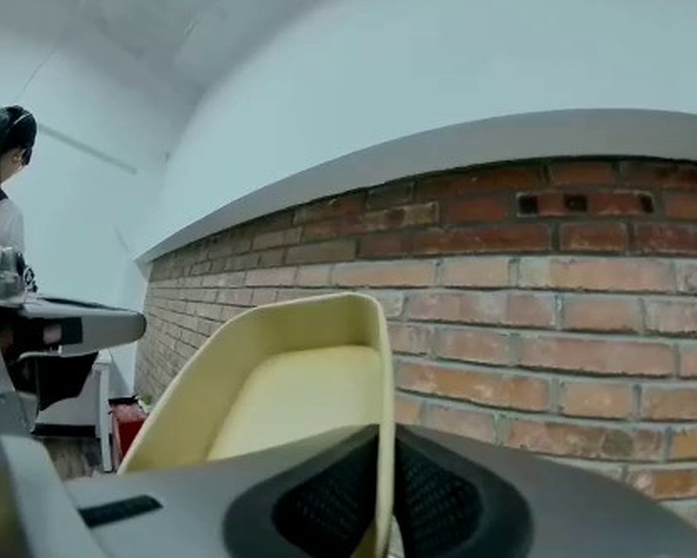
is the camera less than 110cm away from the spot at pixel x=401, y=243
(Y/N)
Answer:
Y.
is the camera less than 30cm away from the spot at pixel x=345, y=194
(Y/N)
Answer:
N.
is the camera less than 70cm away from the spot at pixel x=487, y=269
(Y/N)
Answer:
Y.
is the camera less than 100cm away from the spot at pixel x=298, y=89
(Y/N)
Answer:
Y.
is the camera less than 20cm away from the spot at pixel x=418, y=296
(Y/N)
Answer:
N.
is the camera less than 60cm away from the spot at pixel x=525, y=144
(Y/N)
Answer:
Y.
